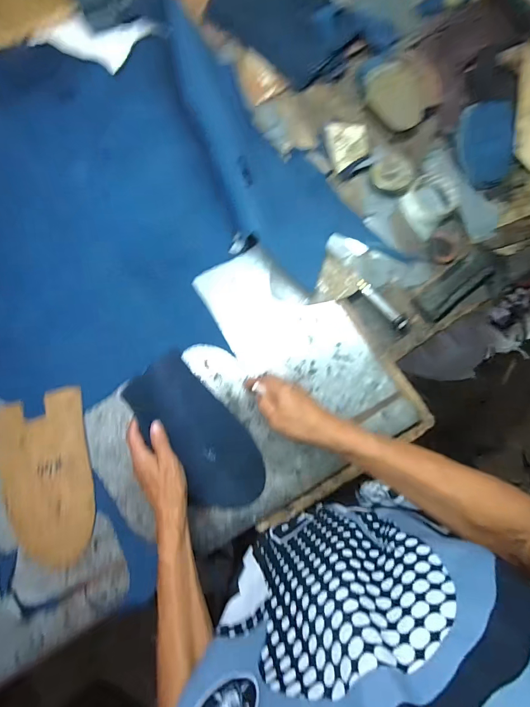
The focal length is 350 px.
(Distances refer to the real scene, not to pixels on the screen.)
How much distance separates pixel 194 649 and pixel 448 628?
0.930 ft

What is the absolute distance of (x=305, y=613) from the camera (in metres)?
0.300

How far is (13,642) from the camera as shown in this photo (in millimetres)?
466

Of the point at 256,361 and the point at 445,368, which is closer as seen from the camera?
the point at 256,361

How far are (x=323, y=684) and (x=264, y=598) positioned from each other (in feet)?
0.428

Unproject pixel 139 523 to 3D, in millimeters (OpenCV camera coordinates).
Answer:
(-191, 257, 509)

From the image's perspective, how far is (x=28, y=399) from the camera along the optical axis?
538 mm

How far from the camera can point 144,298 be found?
0.648m

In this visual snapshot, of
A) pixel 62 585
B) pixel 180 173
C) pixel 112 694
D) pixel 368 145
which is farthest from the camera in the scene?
pixel 112 694

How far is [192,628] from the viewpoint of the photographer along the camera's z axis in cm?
38.5

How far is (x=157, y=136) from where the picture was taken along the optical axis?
629mm

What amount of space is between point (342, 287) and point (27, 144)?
0.634 meters

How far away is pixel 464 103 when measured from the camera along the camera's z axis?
74.8cm

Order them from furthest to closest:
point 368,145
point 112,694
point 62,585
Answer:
point 112,694 → point 368,145 → point 62,585

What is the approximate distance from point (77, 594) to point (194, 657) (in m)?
0.221

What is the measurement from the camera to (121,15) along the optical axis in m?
0.697

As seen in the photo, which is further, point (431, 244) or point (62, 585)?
point (431, 244)

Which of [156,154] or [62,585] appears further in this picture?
[156,154]

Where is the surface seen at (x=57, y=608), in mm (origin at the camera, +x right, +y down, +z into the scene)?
(-302, 369, 476)

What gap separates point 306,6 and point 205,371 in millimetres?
729

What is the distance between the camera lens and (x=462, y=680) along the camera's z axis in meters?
0.198

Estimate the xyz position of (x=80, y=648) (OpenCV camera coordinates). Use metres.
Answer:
(-0.706, 1.124, 1.257)

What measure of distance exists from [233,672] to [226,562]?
234 mm
